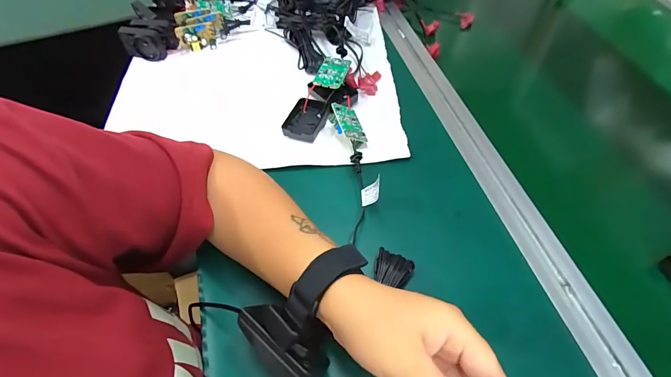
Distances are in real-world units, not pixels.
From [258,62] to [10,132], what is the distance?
0.414 meters

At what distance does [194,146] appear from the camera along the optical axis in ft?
1.067

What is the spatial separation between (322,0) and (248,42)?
0.431 feet

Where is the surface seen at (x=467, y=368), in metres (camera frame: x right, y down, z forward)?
(0.078, 0.107, 0.220)

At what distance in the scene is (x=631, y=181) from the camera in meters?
0.954

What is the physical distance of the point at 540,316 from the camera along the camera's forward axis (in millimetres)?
316

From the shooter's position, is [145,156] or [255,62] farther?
[255,62]

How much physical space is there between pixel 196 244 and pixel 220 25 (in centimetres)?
37.4

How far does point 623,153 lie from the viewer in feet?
3.126

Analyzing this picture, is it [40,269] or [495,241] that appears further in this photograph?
[495,241]

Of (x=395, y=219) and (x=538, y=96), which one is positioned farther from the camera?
(x=538, y=96)

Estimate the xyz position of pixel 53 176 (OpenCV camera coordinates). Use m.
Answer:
(-0.163, -0.007, 0.214)

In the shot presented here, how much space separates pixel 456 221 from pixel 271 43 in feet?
1.248

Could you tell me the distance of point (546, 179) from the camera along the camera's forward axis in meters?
1.077

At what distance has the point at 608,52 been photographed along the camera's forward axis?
994 millimetres

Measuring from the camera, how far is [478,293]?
33.9 centimetres

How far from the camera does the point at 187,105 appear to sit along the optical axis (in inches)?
24.38

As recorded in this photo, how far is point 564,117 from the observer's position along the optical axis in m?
0.992

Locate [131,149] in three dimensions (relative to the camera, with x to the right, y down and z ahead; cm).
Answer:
(-14.8, -2.8, 26.9)

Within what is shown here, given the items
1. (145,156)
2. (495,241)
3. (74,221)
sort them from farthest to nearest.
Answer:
(495,241), (145,156), (74,221)

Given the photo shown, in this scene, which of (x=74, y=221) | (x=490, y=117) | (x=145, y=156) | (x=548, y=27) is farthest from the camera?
(x=490, y=117)

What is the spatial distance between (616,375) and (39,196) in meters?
0.421

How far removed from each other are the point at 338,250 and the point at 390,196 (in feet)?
0.474
